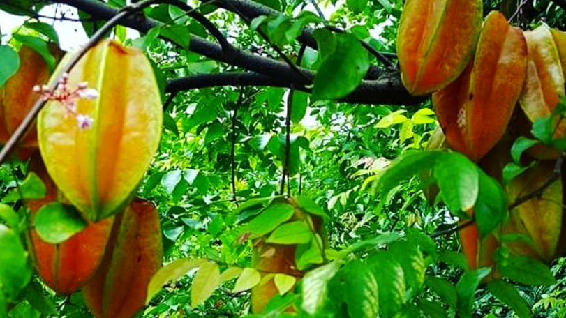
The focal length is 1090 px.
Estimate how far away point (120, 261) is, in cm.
77.4
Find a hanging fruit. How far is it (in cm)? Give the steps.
Position in the image: (102, 129)
Edge pixels: (83, 213), (121, 44)
Size in pixels = √((121 - 83)² + (213 - 44)²) = 173 px
Real size ≈ 9.9 cm
Depth = focal length × real size / size in pixels = 1090 × 9.9 / 173 = 62.4 cm
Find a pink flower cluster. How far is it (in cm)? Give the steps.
Position in the image: (70, 98)
Edge pixels: (38, 85), (93, 117)
Size in pixels = √((93 - 38)² + (117 - 85)²) = 64 px
Real size ≈ 3.4 cm
Depth = focal length × real size / size in pixels = 1090 × 3.4 / 64 = 57.9 cm
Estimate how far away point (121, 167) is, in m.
0.624
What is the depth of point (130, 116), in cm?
63.5
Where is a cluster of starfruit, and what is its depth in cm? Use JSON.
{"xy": [533, 91], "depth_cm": 73.1}
